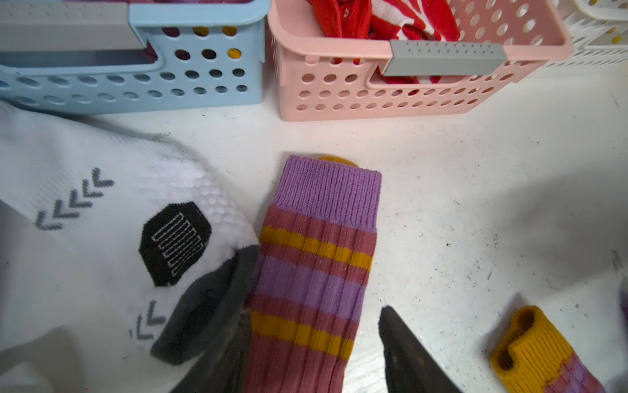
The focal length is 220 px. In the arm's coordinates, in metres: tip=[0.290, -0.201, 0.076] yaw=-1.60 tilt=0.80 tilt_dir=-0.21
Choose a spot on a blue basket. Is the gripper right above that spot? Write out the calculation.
Blue basket: pixel (203, 15)
Spot straight below the gripper: (298, 301)
Offset right in the picture ≈ -0.056 m
Offset up in the picture ≈ 0.124 m
Picture right, in the arm's axes = (cos(yaw), sin(yaw)) = (cos(-1.60), sin(-1.60)) = (-0.029, -1.000)
Picture up, in the arm's axes = (-sin(yaw), cos(yaw)) = (1.000, -0.029)
Move = offset right * picture right + offset up * picture up = -0.056 * (-0.029, -1.000) + 0.124 * (1.000, -0.029) = (0.126, 0.052) m
Target = tip + move = (0.290, -0.201) + (0.126, 0.052) = (0.416, -0.149) m
Length of the move = sqrt(0.126^2 + 0.052^2) = 0.136 m
Lined up (within 0.02 m)? 0.136 >= 0.02, so no
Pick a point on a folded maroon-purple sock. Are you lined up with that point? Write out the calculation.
Folded maroon-purple sock: pixel (316, 271)
Spot straight below the gripper: (298, 301)
Offset right in the picture ≈ 0.013 m
Offset up in the picture ≈ 0.016 m
Picture right, in the arm's axes = (cos(yaw), sin(yaw)) = (cos(-1.60), sin(-1.60)) = (-0.029, -1.000)
Picture up, in the arm's axes = (-sin(yaw), cos(yaw)) = (1.000, -0.029)
Move = offset right * picture right + offset up * picture up = 0.013 * (-0.029, -1.000) + 0.016 * (1.000, -0.029) = (0.016, -0.013) m
Target = tip + move = (0.290, -0.201) + (0.016, -0.013) = (0.306, -0.214) m
Length of the move = sqrt(0.016^2 + (-0.013)^2) = 0.021 m
Lined up (within 0.02 m)? 0.021 >= 0.02, so no
